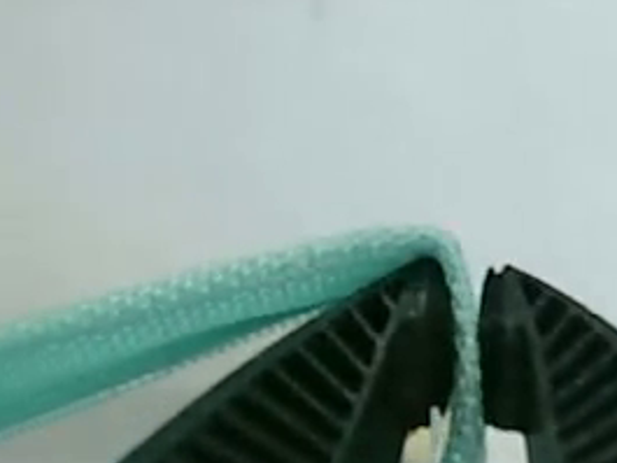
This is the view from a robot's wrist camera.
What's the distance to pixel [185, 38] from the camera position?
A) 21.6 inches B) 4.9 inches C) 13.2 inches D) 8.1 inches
C
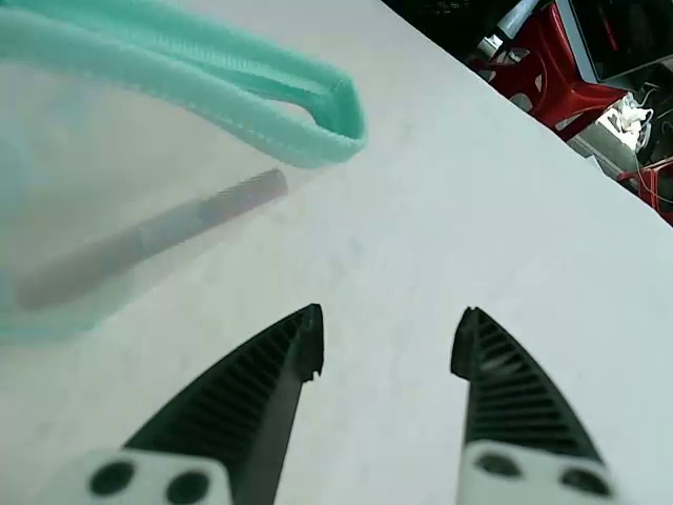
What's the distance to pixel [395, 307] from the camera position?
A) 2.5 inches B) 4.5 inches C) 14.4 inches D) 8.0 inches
C
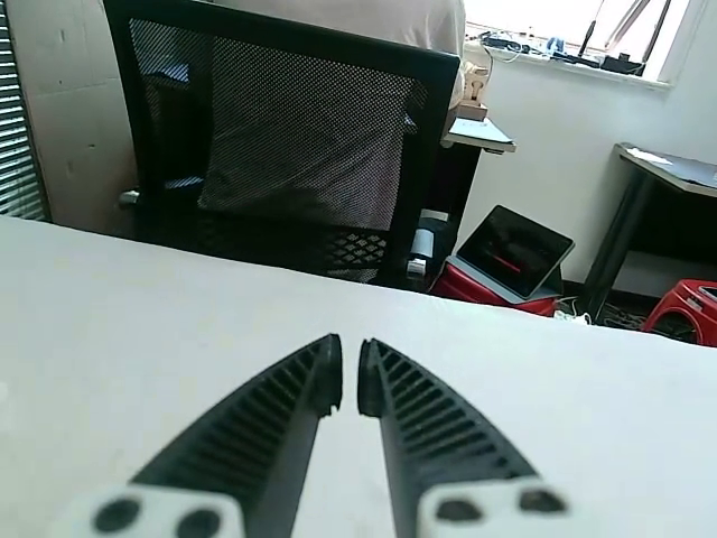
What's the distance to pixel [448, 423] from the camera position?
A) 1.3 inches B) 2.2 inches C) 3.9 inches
C
